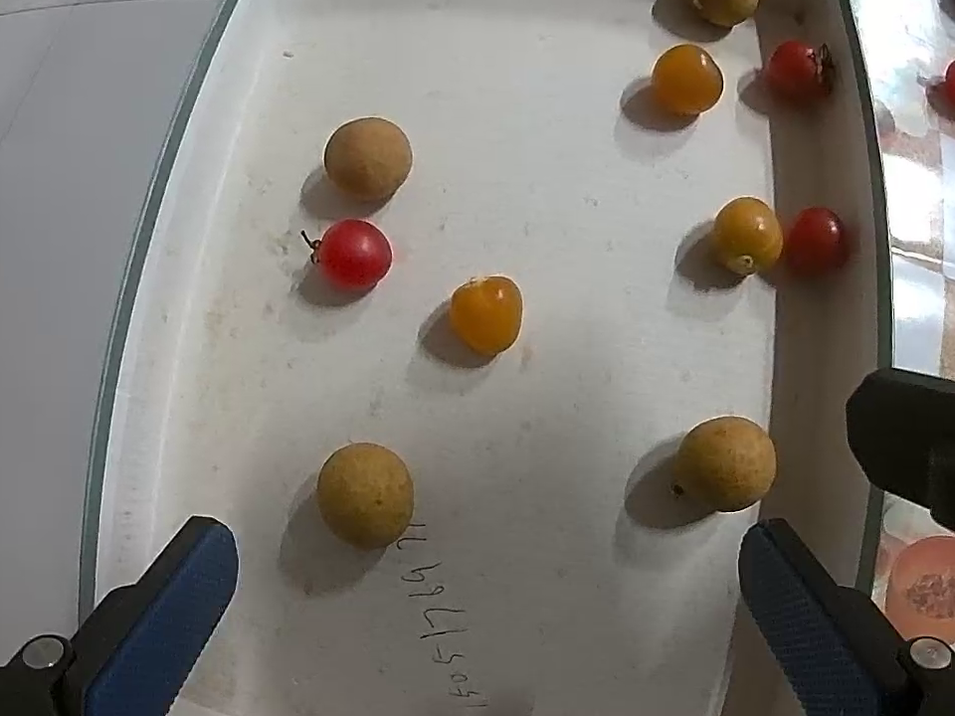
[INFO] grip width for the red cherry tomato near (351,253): 0.8 inches.
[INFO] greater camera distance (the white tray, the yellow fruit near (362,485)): The white tray.
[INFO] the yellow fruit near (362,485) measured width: 1.0 inches.
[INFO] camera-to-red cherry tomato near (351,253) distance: 6.5 inches.
